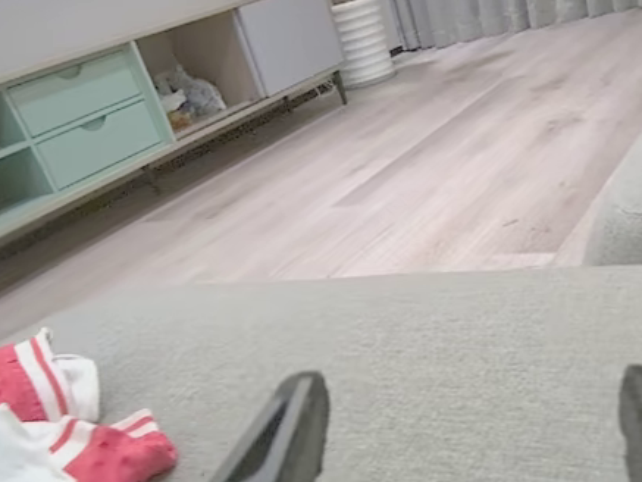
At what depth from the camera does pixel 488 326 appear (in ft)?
1.036

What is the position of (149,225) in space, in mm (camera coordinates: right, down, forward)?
(-493, -37, 2292)

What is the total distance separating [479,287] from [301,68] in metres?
2.656

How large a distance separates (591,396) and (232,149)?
2827 mm

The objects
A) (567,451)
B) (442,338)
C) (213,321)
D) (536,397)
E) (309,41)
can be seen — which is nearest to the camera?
(567,451)

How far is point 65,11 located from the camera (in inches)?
103.67

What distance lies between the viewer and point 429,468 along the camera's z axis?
0.230 metres

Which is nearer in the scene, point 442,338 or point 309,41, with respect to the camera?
point 442,338

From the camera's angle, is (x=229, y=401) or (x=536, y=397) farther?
(x=229, y=401)

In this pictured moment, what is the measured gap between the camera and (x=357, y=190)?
6.389 ft

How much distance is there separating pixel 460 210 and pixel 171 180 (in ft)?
4.887

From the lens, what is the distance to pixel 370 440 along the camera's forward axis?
257mm

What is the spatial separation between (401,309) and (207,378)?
10.0 cm

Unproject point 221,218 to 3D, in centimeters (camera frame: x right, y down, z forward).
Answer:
(-26.5, -5.7, 210.9)

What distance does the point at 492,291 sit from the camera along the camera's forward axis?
35.5 centimetres

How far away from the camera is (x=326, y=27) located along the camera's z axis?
10.004 feet

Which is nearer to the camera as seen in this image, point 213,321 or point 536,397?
point 536,397

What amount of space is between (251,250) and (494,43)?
7.294 ft

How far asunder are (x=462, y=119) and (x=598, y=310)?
2076 mm

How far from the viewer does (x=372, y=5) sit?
3.303 m

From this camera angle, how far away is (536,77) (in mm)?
2559

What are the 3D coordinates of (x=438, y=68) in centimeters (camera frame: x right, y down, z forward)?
(53.3, -77.2, 332.9)

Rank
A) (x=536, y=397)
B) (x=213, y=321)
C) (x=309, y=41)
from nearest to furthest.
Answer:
(x=536, y=397), (x=213, y=321), (x=309, y=41)
